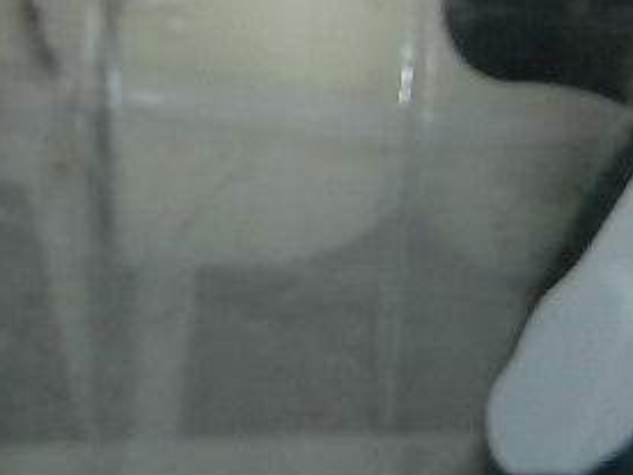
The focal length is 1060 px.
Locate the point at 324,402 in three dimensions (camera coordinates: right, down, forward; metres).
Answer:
(0.001, 0.019, 0.124)

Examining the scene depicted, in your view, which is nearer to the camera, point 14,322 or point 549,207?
point 14,322

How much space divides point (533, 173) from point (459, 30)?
20mm

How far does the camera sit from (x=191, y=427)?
4.60 inches

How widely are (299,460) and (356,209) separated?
29mm

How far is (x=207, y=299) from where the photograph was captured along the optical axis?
0.117 meters

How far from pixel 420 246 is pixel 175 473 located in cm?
3.9

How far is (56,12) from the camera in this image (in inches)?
4.24

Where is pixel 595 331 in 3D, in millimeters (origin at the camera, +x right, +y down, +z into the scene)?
(30, 10, 124)

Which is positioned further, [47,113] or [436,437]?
[436,437]

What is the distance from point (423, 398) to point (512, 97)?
0.038 metres

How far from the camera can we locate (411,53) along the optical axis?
0.418ft

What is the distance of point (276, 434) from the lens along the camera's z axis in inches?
4.76

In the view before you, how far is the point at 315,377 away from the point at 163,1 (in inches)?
1.79

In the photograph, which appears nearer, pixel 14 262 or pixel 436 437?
pixel 14 262

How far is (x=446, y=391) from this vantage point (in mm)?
130

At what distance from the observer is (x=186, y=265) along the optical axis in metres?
0.115

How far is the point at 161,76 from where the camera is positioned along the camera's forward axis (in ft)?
0.369

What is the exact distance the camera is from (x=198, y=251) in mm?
116

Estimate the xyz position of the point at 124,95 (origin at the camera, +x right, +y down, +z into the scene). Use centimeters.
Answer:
(-2.0, -1.5, 11.1)
